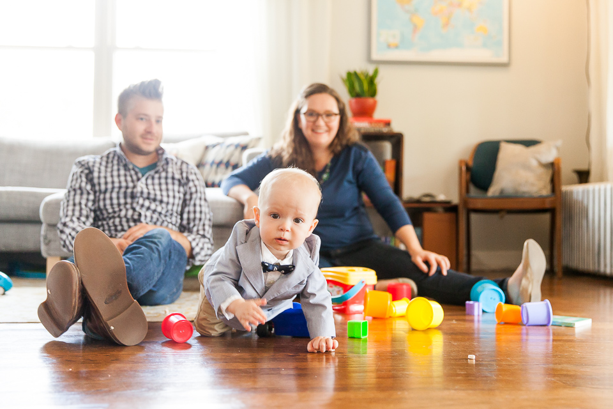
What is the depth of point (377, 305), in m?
1.603
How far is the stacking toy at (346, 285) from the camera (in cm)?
165.3
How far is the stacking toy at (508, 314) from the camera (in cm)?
150.1
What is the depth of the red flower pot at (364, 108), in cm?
329.7
